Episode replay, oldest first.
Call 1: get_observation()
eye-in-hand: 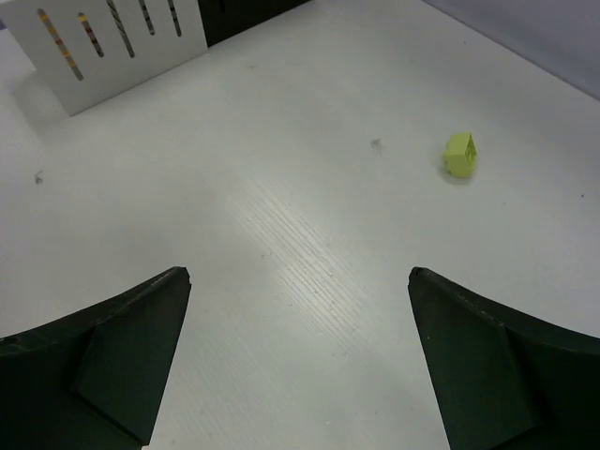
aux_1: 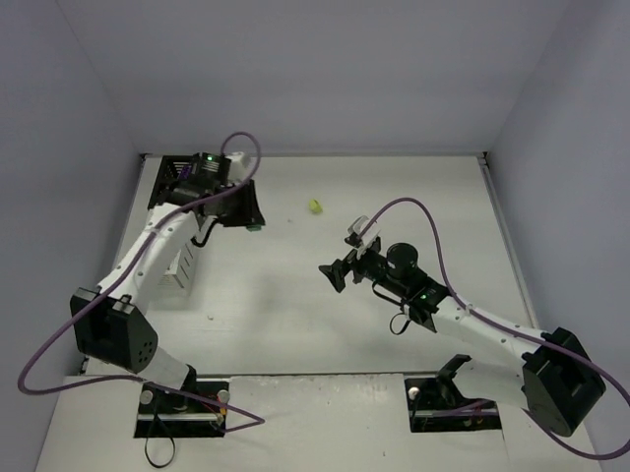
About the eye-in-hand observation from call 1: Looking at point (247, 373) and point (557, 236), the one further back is point (557, 236).
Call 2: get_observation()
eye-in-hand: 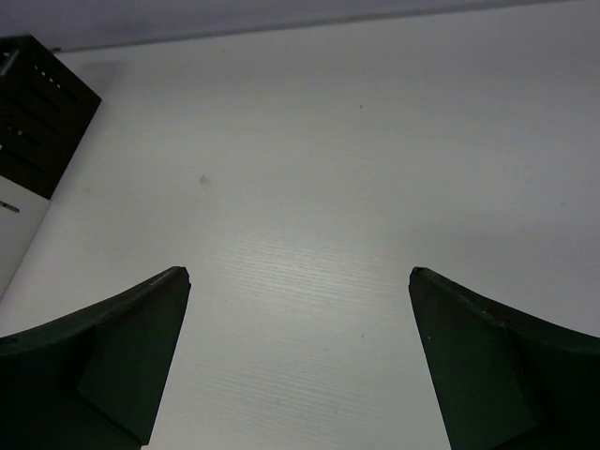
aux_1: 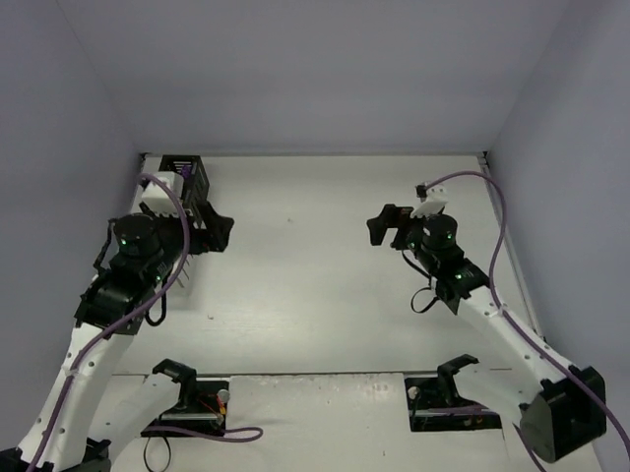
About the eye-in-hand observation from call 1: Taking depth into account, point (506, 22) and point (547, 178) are twenty-six centimetres apart.
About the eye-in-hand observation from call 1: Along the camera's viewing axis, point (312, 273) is thirty-three centimetres out.
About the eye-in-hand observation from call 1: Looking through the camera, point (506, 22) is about fifty centimetres away.
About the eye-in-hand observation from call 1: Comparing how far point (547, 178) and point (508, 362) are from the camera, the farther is point (547, 178).
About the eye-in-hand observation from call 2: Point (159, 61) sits sixty centimetres from the camera.
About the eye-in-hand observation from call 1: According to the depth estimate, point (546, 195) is thirty-seven centimetres from the camera.
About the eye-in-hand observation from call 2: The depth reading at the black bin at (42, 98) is fifty-two centimetres.
